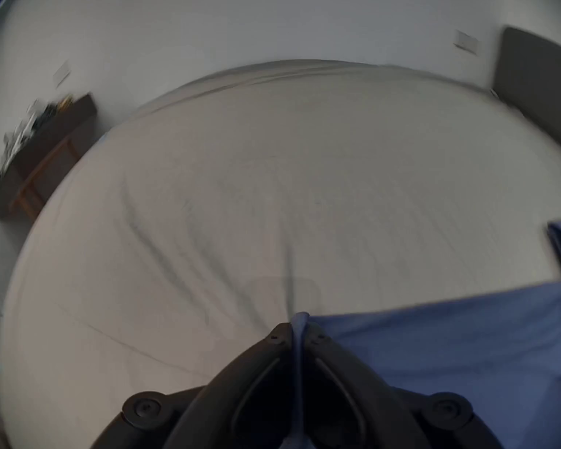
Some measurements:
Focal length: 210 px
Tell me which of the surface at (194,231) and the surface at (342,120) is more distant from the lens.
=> surface at (342,120)
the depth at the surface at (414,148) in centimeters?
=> 22.3
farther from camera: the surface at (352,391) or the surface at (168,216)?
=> surface at (168,216)
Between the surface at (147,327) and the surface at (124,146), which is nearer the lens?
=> surface at (147,327)
